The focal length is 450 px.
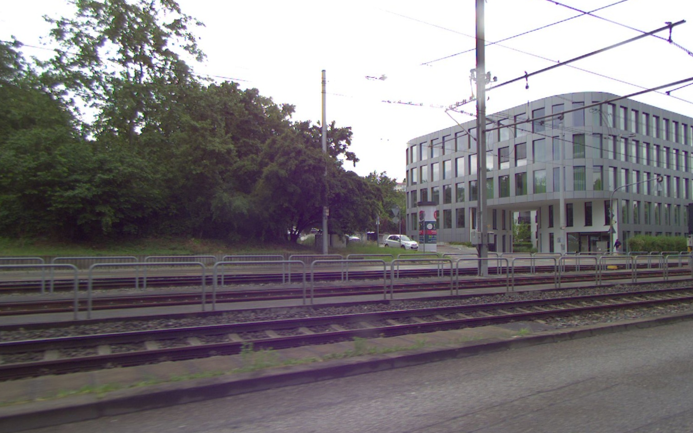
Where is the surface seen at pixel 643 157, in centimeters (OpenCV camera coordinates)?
(3685, -698, 5804)

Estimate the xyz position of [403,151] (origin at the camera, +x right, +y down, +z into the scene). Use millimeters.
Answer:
(9611, -10514, 77131)

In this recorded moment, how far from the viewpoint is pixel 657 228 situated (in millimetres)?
58745

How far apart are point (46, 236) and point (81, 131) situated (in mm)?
7432

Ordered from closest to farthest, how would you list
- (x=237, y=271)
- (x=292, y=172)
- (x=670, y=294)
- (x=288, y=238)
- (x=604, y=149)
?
(x=670, y=294)
(x=237, y=271)
(x=292, y=172)
(x=288, y=238)
(x=604, y=149)

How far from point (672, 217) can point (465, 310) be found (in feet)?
215

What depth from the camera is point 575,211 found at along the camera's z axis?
57.2m

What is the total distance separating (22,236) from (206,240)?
30.2 ft

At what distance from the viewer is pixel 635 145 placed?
186 feet

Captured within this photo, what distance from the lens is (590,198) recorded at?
55.8 m

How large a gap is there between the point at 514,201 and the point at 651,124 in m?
19.0

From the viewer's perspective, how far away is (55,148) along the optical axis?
2167cm

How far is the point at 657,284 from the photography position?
16235 millimetres

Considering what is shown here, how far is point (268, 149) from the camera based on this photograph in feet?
90.7

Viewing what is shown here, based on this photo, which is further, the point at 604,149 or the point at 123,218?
the point at 604,149

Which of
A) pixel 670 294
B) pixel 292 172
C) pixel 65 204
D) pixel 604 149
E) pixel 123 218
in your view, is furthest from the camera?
pixel 604 149

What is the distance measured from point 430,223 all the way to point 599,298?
23.7 meters

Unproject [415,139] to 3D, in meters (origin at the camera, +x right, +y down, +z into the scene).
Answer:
(10.97, -11.71, 73.08)

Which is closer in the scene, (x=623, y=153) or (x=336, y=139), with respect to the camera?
(x=336, y=139)

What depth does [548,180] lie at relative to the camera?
5370 centimetres

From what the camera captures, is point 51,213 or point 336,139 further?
point 336,139

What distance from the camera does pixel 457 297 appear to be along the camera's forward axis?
11.7 m

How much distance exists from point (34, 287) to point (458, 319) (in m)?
11.1
